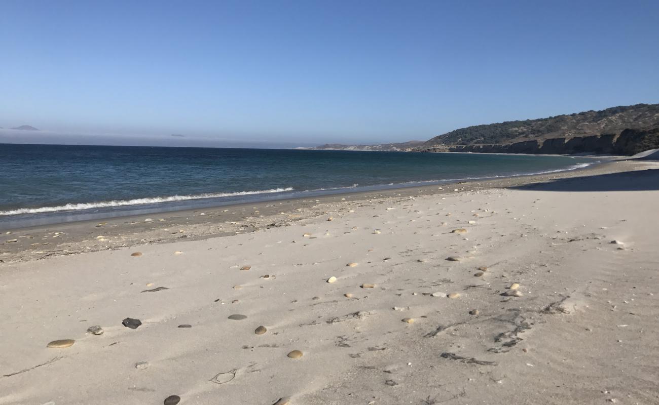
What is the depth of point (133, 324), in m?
3.938
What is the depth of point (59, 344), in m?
3.498
